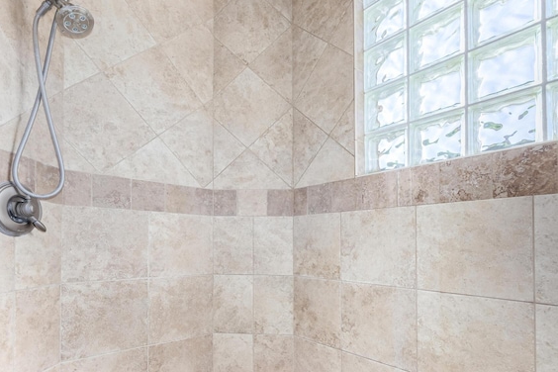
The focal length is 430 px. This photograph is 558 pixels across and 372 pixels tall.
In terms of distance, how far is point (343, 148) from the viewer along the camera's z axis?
69.1 inches

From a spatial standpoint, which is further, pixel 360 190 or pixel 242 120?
pixel 242 120

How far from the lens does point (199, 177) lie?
2.01m

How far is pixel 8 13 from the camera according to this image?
4.28 ft

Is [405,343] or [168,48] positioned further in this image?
[168,48]

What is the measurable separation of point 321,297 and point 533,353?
0.88 metres

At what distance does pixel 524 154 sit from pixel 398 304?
2.08 feet

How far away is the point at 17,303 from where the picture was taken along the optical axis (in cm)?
129

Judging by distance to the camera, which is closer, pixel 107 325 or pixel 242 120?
pixel 107 325

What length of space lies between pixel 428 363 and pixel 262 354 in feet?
2.90

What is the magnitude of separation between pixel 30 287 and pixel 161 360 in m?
0.68

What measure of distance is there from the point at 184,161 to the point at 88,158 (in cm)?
43

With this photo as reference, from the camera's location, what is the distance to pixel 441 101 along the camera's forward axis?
141cm

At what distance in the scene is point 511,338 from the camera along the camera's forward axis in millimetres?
1131

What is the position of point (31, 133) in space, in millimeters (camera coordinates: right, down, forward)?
(-812, -173, 1404)

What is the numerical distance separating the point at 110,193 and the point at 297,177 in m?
0.83

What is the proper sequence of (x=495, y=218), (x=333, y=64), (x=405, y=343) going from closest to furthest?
(x=495, y=218) → (x=405, y=343) → (x=333, y=64)

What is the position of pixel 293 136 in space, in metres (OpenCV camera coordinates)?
(0.07, -0.24, 2.07)

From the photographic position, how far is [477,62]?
1303 mm

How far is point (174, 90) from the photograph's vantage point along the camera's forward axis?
1.96 metres

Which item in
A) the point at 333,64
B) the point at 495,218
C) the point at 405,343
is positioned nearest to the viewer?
the point at 495,218

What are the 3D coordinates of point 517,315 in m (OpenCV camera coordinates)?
(0.62, 0.33, 1.12)

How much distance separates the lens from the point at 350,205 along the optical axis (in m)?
1.70
